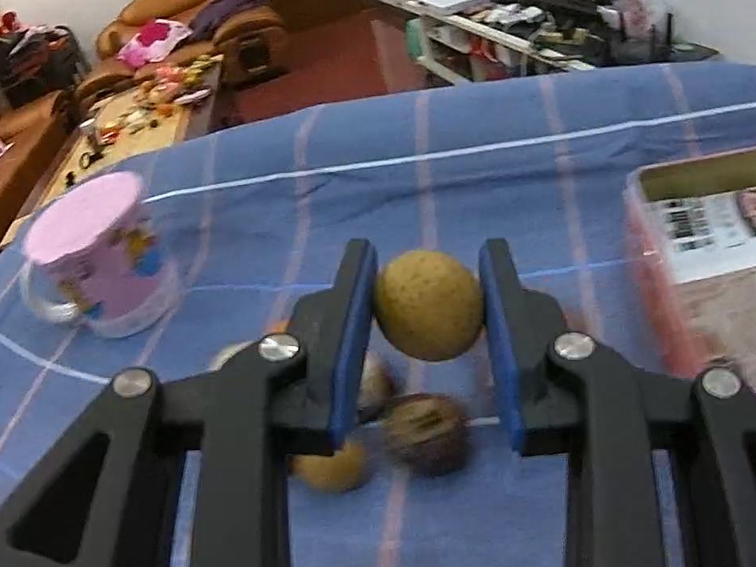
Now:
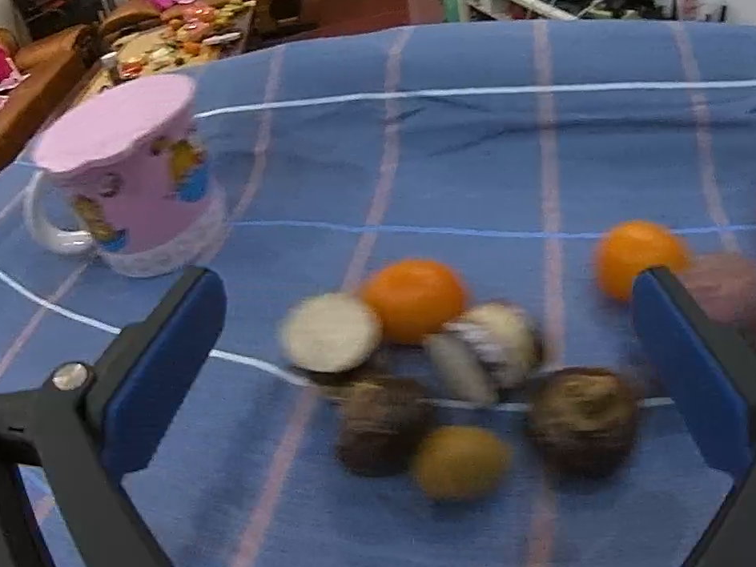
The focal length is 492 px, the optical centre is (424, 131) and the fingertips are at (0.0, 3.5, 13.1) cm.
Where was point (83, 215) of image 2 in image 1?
[67, 293]
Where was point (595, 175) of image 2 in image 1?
[471, 228]
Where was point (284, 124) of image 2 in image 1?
[222, 203]
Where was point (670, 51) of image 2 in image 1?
[537, 108]
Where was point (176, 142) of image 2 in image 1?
[130, 231]
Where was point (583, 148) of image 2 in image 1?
[460, 205]
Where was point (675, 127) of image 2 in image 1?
[542, 178]
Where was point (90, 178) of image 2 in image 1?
[67, 266]
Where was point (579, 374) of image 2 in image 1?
[413, 400]
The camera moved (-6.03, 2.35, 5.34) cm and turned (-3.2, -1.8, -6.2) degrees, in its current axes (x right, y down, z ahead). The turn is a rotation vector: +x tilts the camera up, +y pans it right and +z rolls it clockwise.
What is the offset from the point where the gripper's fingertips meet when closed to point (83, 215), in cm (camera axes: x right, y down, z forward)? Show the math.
In image 1: (67, 293)
Lens distortion: too large to triangulate
Depth ≈ 20.9 cm
Right of the camera ≈ -17.8 cm
Down from the camera ≈ 4.4 cm
From the fingertips = (right, down, depth) − fingertips = (-17.8, 4.4, 20.9) − (0.0, 3.5, 13.1) = (-17.8, 0.9, 7.8) cm
Between the fingers? no
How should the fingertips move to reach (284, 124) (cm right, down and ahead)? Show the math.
In image 1: (222, 203)
Lens distortion: too large to triangulate
Depth ≈ 31.3 cm
Right of the camera ≈ -9.2 cm
Down from the camera ≈ -0.5 cm
From the fingertips = (right, down, depth) − fingertips = (-9.2, -0.5, 31.3) − (0.0, 3.5, 13.1) = (-9.2, -4.0, 18.2) cm
Between the fingers? no
